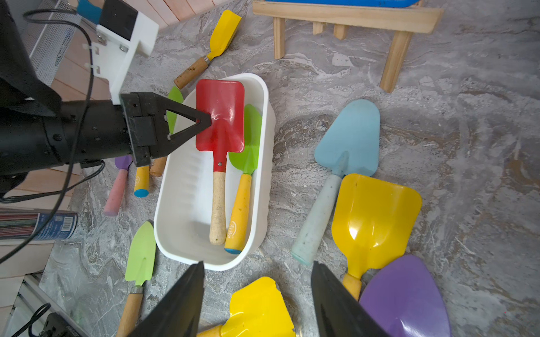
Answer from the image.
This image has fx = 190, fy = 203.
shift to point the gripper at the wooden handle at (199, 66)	Left 13.1 cm / up 8.6 cm.
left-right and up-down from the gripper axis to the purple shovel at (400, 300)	Right 13.4 cm / down 10.0 cm.
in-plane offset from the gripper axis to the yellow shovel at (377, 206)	Right 12.7 cm / down 4.0 cm.
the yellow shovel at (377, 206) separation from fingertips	16.8 cm.
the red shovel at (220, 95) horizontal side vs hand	Left.
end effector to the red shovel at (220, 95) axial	19.6 cm.
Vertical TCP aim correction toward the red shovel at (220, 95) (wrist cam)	Up.
